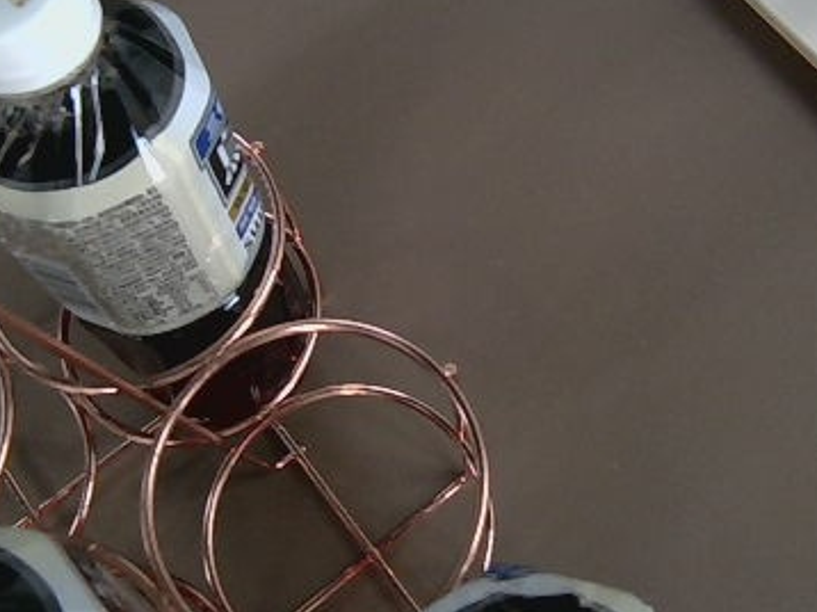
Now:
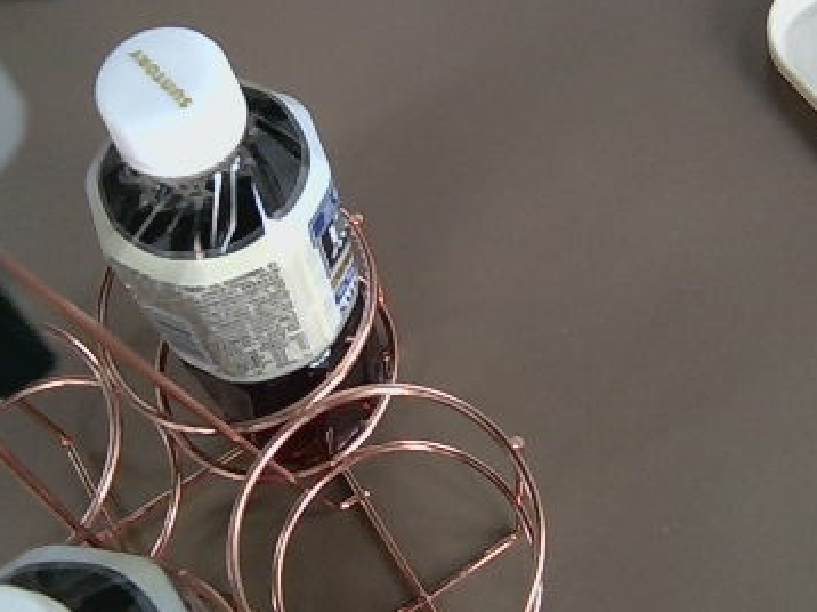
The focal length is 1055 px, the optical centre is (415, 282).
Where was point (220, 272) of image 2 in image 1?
[92, 203]
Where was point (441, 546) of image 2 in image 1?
[387, 497]
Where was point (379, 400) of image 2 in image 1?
[302, 344]
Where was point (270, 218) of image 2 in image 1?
[143, 136]
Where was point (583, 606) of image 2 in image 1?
[538, 550]
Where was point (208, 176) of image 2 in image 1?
[63, 91]
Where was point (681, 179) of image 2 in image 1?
[620, 93]
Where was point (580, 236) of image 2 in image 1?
[517, 160]
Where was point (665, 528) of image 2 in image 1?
[621, 463]
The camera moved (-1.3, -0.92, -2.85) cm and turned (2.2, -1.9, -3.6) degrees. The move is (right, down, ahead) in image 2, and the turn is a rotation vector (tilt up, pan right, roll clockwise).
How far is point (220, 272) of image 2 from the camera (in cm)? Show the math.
Same point in image 1: (92, 203)
Lens distortion: small
Corrected for the turn = (92, 203) rotated by (-2.2, 1.9, 3.6) degrees = (135, 225)
Parallax in x = 135 - 220 = -85 px
Pixels from centre = 135 - 415 = -280 px
Depth = (focal length · move right - pixels from centre · move ahead) / parallax = (1055 · (-1.3) - (-280) · (-2.85)) / (-85) = (-1371.5 - 798) / (-85) = -2169.5 / (-85) = 25.5 cm
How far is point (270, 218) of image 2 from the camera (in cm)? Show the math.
Same point in image 1: (143, 136)
Lens distortion: small
Corrected for the turn = (143, 136) rotated by (-2.2, 1.9, 3.6) degrees = (189, 163)
Parallax in x = 189 - 270 = -81 px
Pixels from centre = 189 - 415 = -226 px
Depth = (focal length · move right - pixels from centre · move ahead) / parallax = (1055 · (-1.3) - (-226) · (-2.85)) / (-81) = (-1371.5 - 644.1) / (-81) = -2015.6 / (-81) = 24.9 cm
